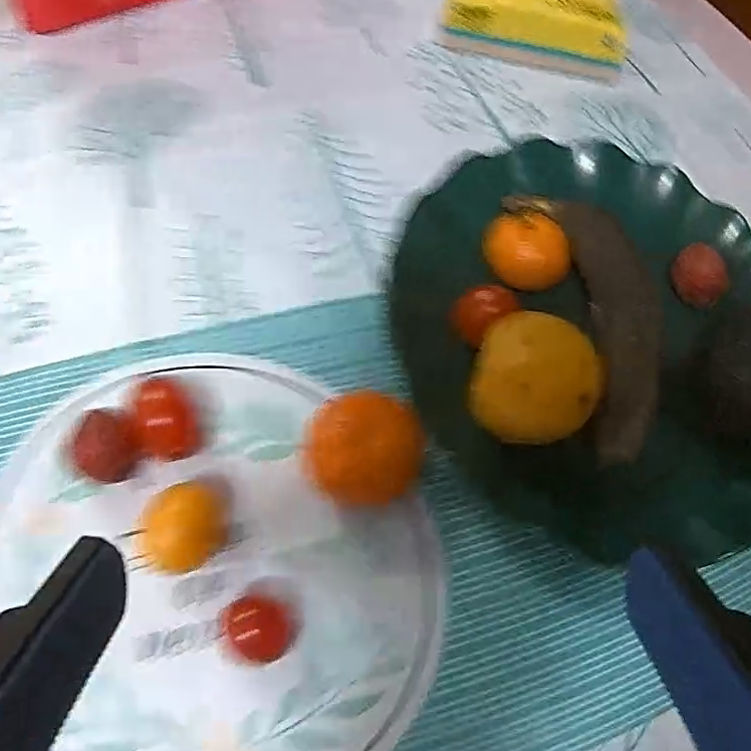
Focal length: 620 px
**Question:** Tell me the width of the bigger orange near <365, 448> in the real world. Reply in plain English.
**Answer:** I'd put it at 1.8 inches.

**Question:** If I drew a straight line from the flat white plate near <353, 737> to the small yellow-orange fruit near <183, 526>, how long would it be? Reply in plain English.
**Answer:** About 4.1 inches.

